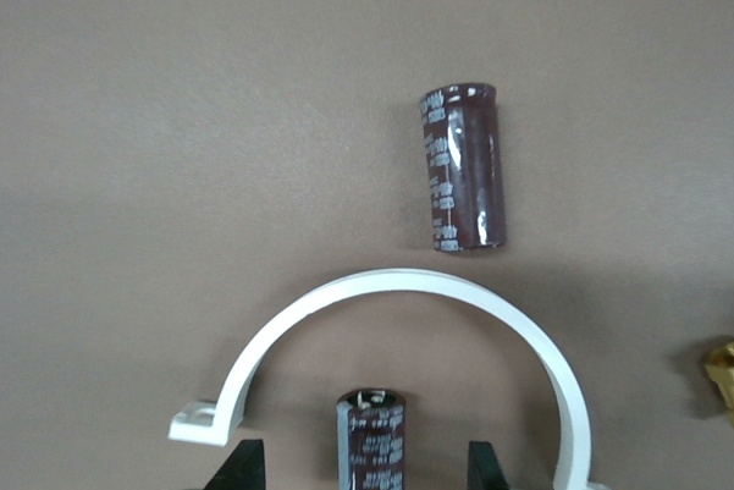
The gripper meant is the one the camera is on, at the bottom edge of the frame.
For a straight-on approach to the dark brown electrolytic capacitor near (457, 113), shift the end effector 3 cm right and 13 cm up.
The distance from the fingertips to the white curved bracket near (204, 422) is 8 cm.
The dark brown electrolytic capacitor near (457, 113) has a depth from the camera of 18 cm.
